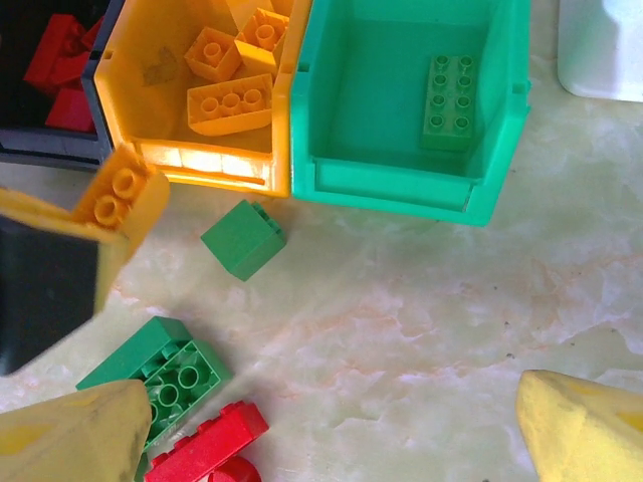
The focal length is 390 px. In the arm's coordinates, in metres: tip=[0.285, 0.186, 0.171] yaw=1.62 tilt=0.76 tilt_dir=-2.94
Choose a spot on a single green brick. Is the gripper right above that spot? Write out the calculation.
Single green brick: pixel (449, 100)
Where the gripper would land: (368, 377)
Error right in the picture ≈ 0.067 m
Error up in the picture ≈ 0.175 m
Picture right, in the arm's axes = (cos(yaw), sin(yaw)) = (cos(1.62), sin(1.62)) = (-0.049, 0.999)
Picture up, in the arm's axes = (-sin(yaw), cos(yaw)) = (-0.999, -0.049)
Move = error right × picture right + error up × picture up = 0.067 × (-0.049, 0.999) + 0.175 × (-0.999, -0.049) = (-0.178, 0.058) m
New position = tip + move = (0.285, 0.186) + (-0.178, 0.058) = (0.107, 0.244) m
Distance to move = √((-0.178)² + 0.058²) = 0.187 m
Lined up (within 0.02 m)? 0.187 ≥ 0.02, so no
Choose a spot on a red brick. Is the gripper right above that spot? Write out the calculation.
Red brick: pixel (206, 447)
Where the gripper would land: (368, 377)
Error right in the picture ≈ -0.089 m
Error up in the picture ≈ -0.035 m
Picture right, in the arm's axes = (cos(yaw), sin(yaw)) = (cos(1.62), sin(1.62)) = (-0.049, 0.999)
Picture up, in the arm's axes = (-sin(yaw), cos(yaw)) = (-0.999, -0.049)
Move = error right × picture right + error up × picture up = -0.089 × (-0.049, 0.999) + (-0.035) × (-0.999, -0.049) = (0.039, -0.087) m
New position = tip + move = (0.285, 0.186) + (0.039, -0.087) = (0.324, 0.099) m
Distance to move = √(0.039² + (-0.087)²) = 0.095 m
Lined up (within 0.02 m)? 0.095 ≥ 0.02, so no
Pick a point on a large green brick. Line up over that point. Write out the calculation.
Large green brick: pixel (161, 372)
Where the gripper would land: (368, 377)
Error right in the picture ≈ -0.125 m
Error up in the picture ≈ 0.006 m
Picture right, in the arm's axes = (cos(yaw), sin(yaw)) = (cos(1.62), sin(1.62)) = (-0.049, 0.999)
Picture up, in the arm's axes = (-sin(yaw), cos(yaw)) = (-0.999, -0.049)
Move = error right × picture right + error up × picture up = -0.125 × (-0.049, 0.999) + 0.006 × (-0.999, -0.049) = (0.000, -0.125) m
New position = tip + move = (0.285, 0.186) + (0.000, -0.125) = (0.285, 0.061) m
Distance to move = √(0.000² + (-0.125)²) = 0.125 m
Lined up already (within 0.02 m)? 0.125 ≥ 0.02, so no
